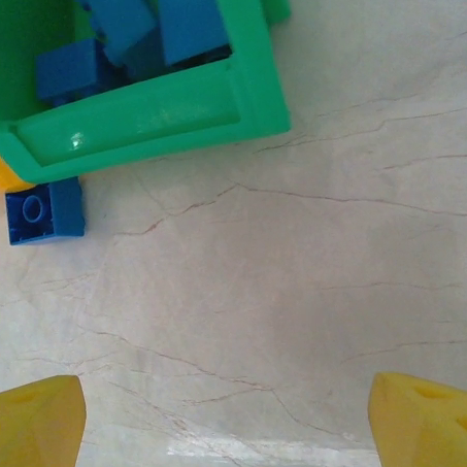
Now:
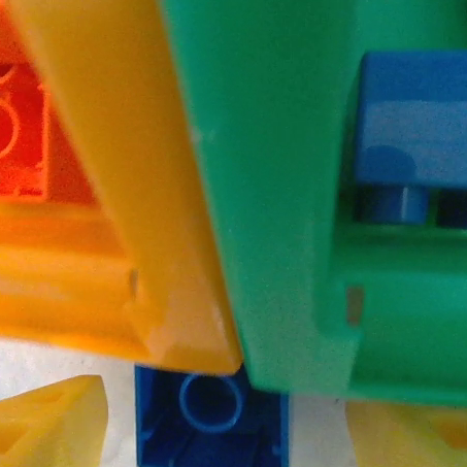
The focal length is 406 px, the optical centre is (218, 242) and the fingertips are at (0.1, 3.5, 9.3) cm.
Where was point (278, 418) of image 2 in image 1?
[49, 203]
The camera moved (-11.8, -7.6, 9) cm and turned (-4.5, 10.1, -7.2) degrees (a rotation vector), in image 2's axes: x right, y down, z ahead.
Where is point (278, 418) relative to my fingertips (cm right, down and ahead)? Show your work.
Same point in image 1: (49, 203)
Lens distortion: small
Corrected for the turn = (49, 203) rotated by (4.5, -10.1, 7.2) degrees = (-36, 137)
Shift in x = -36 - 278 = -314 px
Pixels from centre = -36 - 218 = -254 px
Depth = (focal length · move right - pixels from centre · move ahead) / shift = (406 · (-11.8) - (-254) · 9) / (-314) = (-4790.8 - (-2286)) / (-314) = -2504.8 / (-314) = 8.0 cm
Right of the camera = (x - centre x) · depth / focal length = (278 - 218) · 8.0 / 406 = 1.2 cm
Down from the camera = (y - centre y) · depth / focal length = (418 - 242) · 8.0 / 406 = 3.5 cm
Offset = (right, down, depth) - fingertips = (1.2, 3.5, 8.0) - (0.1, 3.5, 9.3) = (1.1, 0.0, -1.3) cm
If I closed now, would that point be between the fingertips? yes
